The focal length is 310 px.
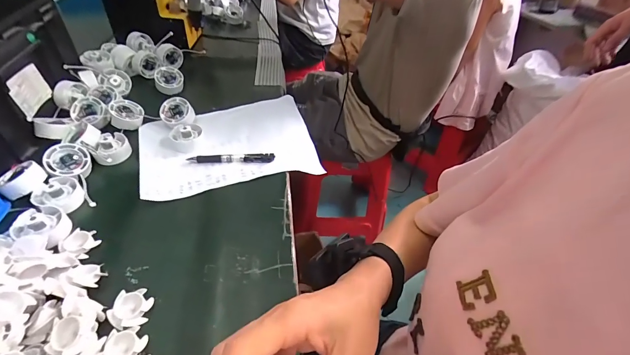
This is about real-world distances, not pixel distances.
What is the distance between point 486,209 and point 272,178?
308 millimetres

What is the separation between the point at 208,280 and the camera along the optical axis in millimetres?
366

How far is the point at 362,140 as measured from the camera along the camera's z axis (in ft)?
2.871

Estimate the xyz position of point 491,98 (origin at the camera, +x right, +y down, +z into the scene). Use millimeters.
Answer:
(744, -332, 1312)

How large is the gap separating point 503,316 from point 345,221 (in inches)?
37.80

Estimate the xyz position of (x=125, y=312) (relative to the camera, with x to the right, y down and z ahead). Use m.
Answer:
(-0.202, 0.144, 0.332)

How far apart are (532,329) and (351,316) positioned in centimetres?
10.5

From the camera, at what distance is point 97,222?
0.418 metres

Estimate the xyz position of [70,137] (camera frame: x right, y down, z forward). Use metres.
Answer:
(-0.392, -0.064, 0.500)

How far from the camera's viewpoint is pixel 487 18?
1.107 meters

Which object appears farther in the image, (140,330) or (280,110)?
(280,110)

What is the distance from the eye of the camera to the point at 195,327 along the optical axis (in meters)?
0.330

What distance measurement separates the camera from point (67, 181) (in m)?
0.440

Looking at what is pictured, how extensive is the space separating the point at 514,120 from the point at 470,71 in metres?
0.326

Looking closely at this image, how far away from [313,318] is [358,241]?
104.8 cm

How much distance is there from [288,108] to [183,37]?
356 millimetres

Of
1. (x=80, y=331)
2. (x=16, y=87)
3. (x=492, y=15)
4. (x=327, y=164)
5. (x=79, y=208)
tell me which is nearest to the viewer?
(x=80, y=331)

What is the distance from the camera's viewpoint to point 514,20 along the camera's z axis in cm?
117.3

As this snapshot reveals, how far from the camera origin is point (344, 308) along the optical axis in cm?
21.5

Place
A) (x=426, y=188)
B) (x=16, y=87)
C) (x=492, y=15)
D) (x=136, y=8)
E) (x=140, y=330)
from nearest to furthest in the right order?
(x=140, y=330) < (x=16, y=87) < (x=136, y=8) < (x=492, y=15) < (x=426, y=188)

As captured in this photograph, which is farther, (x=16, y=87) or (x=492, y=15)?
(x=492, y=15)

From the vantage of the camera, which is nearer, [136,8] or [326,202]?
[136,8]

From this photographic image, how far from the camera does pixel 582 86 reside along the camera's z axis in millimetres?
220
